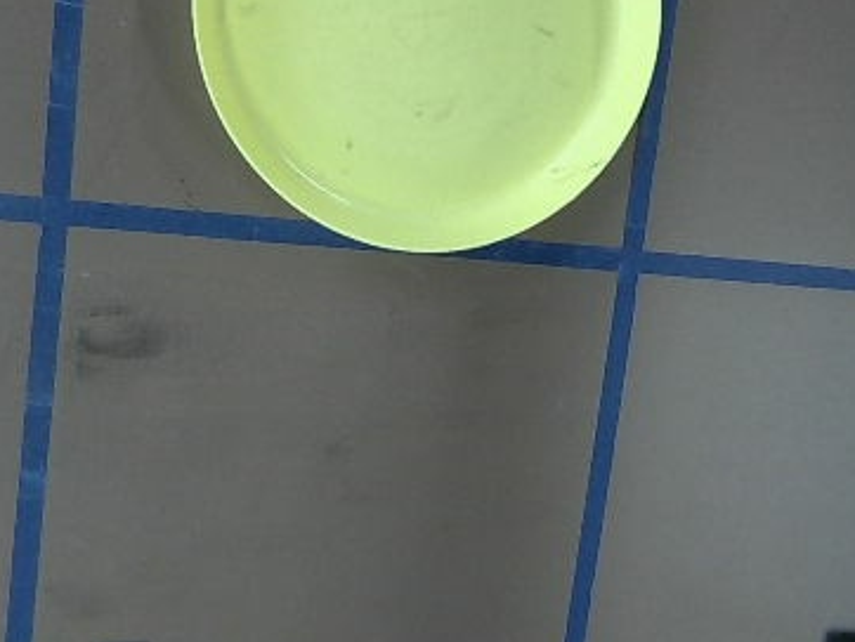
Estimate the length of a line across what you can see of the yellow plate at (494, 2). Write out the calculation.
Real size ≈ 18.6 cm
Edges: (192, 2), (660, 2)
Size in the image = 660 - 192 = 468 px
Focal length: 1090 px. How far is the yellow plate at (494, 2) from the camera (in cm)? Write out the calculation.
Distance from the camera = focal length * real size / size in the image = 1090 * 18.6 / 468 = 43.3 cm
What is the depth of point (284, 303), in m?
0.437
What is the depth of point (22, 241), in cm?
40.9
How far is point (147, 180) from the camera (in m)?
0.416
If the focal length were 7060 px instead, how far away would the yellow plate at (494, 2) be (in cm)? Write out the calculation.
Distance from the camera = focal length * real size / size in the image = 7060 * 18.6 / 468 = 280.6 cm
